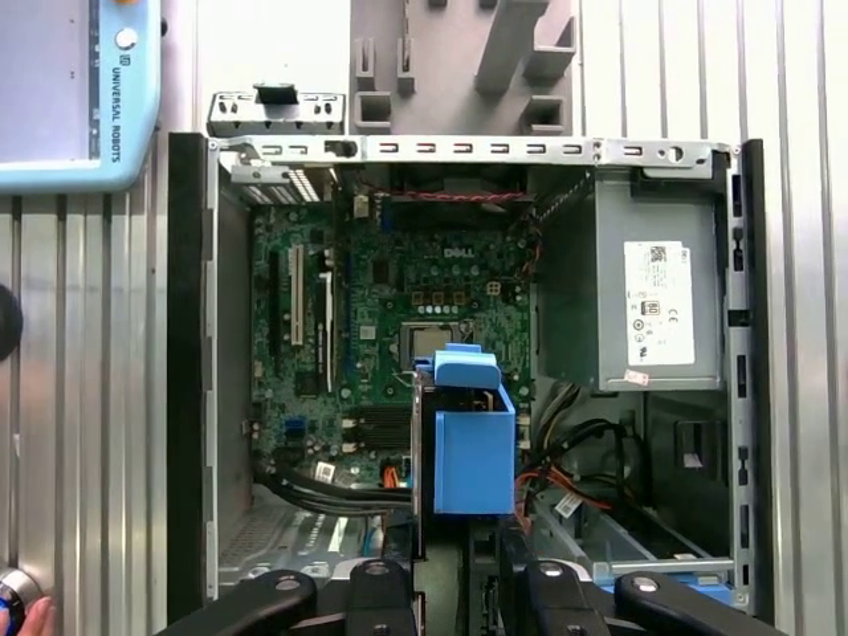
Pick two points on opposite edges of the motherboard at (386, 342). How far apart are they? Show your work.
Real span: about 24.3 cm
Opposite edges: (253, 342), (530, 342)
Apparent span = 530 - 253 = 277 px
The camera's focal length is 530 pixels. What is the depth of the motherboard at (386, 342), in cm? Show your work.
Depth = focal length * real span / apparent span = 530 * 24.3 / 277 = 46.5 cm
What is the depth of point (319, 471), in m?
0.39
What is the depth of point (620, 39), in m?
0.50
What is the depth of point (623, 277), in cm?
32.8
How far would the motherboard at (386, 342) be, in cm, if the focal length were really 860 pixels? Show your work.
Depth = focal length * real span / apparent span = 860 * 24.3 / 277 = 75.4 cm
